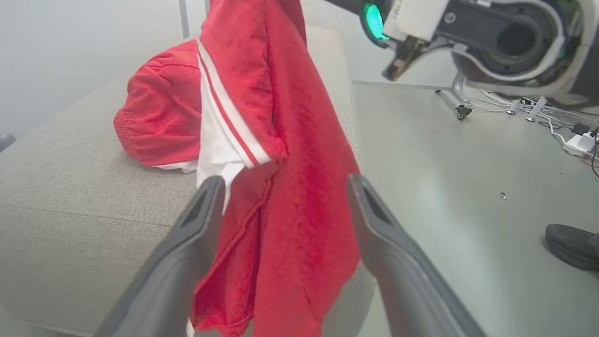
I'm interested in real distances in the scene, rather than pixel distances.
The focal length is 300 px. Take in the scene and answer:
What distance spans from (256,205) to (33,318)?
461 mm

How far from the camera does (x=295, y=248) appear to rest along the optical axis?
191 mm

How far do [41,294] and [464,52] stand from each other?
20.81 inches

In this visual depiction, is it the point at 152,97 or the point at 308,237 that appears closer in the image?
the point at 308,237

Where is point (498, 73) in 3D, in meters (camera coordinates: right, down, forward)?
(0.104, -0.050, 0.157)

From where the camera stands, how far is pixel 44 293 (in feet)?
1.225

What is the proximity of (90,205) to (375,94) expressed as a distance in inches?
56.83

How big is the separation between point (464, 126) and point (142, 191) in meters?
1.355

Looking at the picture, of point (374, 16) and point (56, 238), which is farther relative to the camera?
point (56, 238)

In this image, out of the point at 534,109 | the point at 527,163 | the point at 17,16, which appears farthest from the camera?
the point at 534,109

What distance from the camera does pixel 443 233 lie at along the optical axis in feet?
2.622

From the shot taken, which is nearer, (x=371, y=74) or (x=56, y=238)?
(x=56, y=238)

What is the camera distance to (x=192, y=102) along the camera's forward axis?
352mm

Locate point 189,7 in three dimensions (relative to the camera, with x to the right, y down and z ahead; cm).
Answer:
(-51.2, -75.5, 137.6)

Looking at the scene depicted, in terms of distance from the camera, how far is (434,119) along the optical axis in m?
1.366

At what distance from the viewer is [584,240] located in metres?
0.713

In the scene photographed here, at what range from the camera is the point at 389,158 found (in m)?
1.074

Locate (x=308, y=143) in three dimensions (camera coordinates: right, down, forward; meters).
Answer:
(0.006, -0.015, 0.185)

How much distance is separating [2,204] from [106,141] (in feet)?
0.453

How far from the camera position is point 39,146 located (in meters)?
0.401

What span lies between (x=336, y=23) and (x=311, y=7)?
0.137 m

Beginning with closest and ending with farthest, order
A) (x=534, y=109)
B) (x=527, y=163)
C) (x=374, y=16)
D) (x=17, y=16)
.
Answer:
1. (x=374, y=16)
2. (x=17, y=16)
3. (x=527, y=163)
4. (x=534, y=109)

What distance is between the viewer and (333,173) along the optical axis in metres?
0.189
